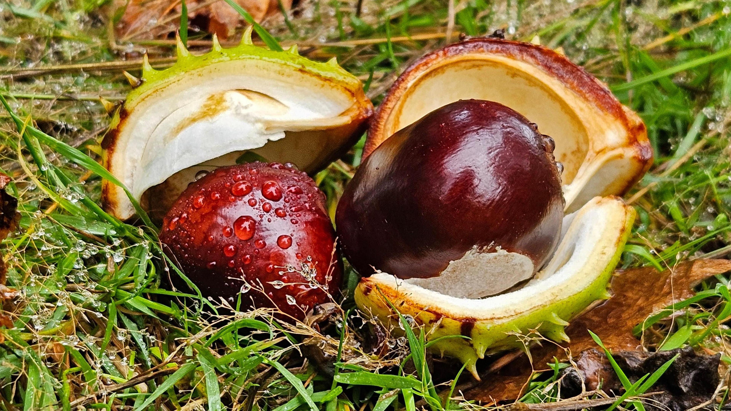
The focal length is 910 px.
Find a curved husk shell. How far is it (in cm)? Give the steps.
Location: (534, 95)
Edge pixels: (407, 69), (650, 150)
Apparent size = sqrt((650 - 407)^2 + (150 - 69)^2) = 256 px
Physical size: about 4.6 cm
Distance from the camera = focal length * physical size / apparent size = 910 * 4.6 / 256 = 16.4 cm
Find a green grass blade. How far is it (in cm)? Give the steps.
Location: (378, 380)
Edge pixels: (335, 377), (420, 383)
Apparent size = sqrt((420 - 335)^2 + (383 - 377)^2) = 85 px
Physical size: about 1.3 cm
Distance from the camera = focal length * physical size / apparent size = 910 * 1.3 / 85 = 13.9 cm
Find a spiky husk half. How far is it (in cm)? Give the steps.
Location: (522, 304)
Edge pixels: (395, 328), (623, 247)
Apparent size = sqrt((623 - 395)^2 + (328 - 247)^2) = 242 px
Physical size: about 3.7 cm
Distance from the camera = focal length * physical size / apparent size = 910 * 3.7 / 242 = 13.9 cm
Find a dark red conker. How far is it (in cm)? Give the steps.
Location: (452, 192)
Edge pixels: (338, 227), (552, 161)
Apparent size = sqrt((552 - 338)^2 + (227 - 161)^2) = 224 px
Physical size: about 3.4 cm
Distance from the camera = focal length * physical size / apparent size = 910 * 3.4 / 224 = 13.8 cm
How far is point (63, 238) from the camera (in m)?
0.14
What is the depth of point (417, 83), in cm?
16.5
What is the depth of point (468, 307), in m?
0.14
